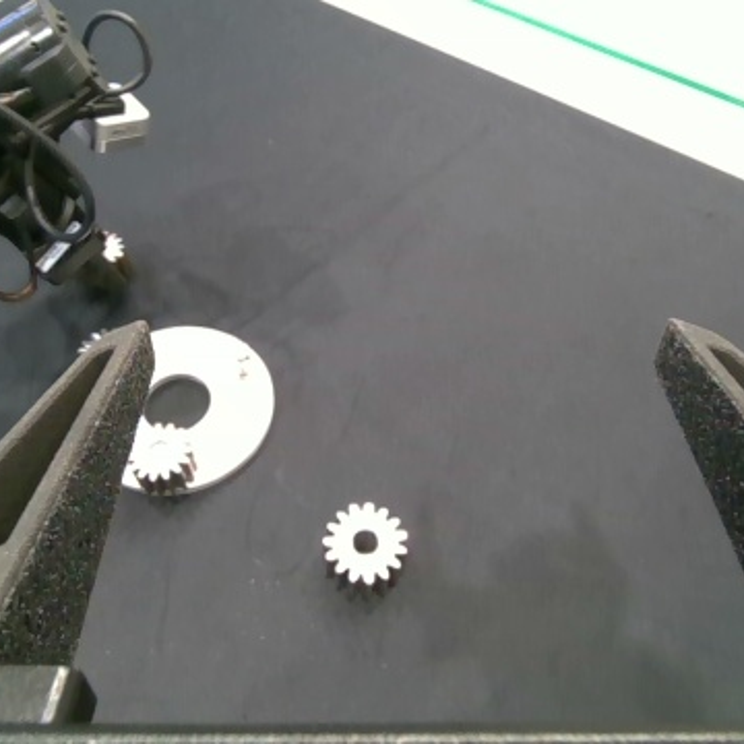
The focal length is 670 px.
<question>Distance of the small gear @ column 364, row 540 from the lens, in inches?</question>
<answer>Estimated at 16.5 in.</answer>
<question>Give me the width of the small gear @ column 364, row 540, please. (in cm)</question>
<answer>Just about 4.8 cm.</answer>
